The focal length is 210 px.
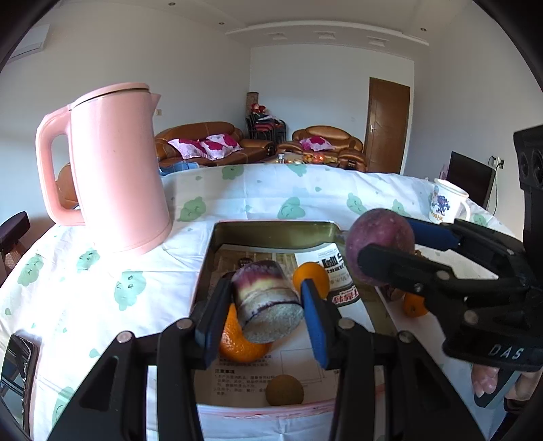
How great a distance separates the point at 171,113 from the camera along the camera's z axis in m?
2.377

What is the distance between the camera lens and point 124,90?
0.156 m

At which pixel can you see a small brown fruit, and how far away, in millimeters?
(284, 390), 105 millimeters

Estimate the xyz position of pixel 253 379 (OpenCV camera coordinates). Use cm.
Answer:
(-0.9, 11.0, 12.7)

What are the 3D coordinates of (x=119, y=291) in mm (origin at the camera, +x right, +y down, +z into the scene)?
(-167, 68, 188)

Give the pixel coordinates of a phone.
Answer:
(14,370)

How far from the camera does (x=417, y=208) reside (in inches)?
16.15

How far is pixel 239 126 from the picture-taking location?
12.839ft

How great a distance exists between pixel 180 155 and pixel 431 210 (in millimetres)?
2392

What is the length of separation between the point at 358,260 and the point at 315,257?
146 millimetres

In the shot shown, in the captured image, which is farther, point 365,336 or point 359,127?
point 359,127

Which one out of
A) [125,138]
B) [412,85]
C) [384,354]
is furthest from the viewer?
[412,85]

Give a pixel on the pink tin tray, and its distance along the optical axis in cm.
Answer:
[272,227], 25.0 cm

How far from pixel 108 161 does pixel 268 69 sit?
4756mm

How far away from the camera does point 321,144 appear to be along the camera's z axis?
3183 mm

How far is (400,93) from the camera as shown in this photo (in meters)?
2.750

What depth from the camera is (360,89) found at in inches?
120.37

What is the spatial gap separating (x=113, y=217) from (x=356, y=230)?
268 millimetres

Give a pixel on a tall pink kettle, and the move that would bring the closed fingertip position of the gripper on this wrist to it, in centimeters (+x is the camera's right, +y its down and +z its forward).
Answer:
(115, 170), offset (-17.9, -10.9, 6.2)

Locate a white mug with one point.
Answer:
(446,204)

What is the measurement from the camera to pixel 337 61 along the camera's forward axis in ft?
9.568

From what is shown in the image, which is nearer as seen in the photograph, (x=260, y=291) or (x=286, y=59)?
(x=260, y=291)
